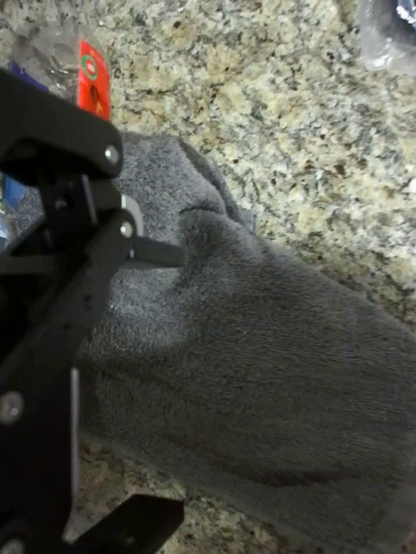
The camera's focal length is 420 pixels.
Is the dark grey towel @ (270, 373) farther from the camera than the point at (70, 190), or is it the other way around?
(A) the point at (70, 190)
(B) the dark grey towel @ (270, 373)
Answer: B
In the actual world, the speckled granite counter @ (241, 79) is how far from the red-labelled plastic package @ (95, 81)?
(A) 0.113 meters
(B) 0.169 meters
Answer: A
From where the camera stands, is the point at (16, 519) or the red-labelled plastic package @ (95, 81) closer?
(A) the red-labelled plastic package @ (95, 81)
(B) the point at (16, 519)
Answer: B
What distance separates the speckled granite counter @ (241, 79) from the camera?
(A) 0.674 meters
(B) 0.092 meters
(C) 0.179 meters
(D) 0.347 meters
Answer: D
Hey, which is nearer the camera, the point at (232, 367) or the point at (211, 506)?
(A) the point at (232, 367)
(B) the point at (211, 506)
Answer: A
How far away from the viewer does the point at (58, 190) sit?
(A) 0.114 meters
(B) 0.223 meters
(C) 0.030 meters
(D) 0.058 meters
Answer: A
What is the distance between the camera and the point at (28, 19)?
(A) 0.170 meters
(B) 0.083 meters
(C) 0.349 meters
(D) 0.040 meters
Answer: C
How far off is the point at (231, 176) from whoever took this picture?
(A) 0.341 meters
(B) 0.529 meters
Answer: A
